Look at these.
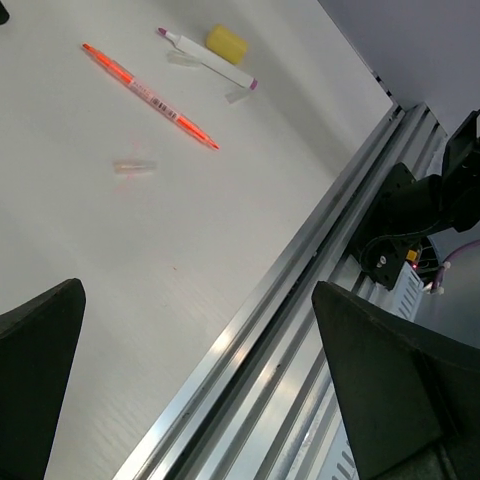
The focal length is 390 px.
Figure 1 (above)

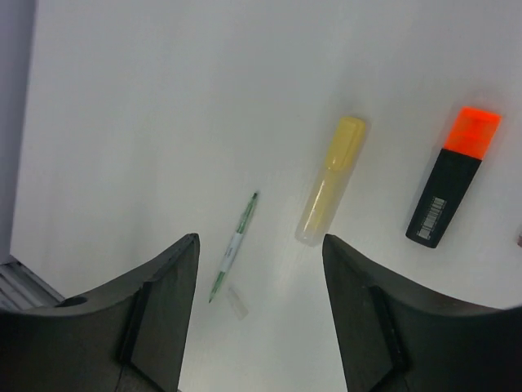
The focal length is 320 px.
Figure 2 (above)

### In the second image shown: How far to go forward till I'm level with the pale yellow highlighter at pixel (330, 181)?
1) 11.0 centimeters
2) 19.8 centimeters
1

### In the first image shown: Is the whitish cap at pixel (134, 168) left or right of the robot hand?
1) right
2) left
2

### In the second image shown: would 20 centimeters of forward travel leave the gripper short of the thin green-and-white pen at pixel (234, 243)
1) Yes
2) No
2

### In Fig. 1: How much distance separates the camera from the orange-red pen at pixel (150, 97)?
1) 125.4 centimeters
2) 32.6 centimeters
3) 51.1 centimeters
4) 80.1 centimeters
2

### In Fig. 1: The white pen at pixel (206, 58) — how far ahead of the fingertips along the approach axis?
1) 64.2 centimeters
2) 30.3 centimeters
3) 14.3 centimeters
2

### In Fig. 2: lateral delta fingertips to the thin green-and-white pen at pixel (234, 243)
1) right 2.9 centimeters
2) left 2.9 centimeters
2

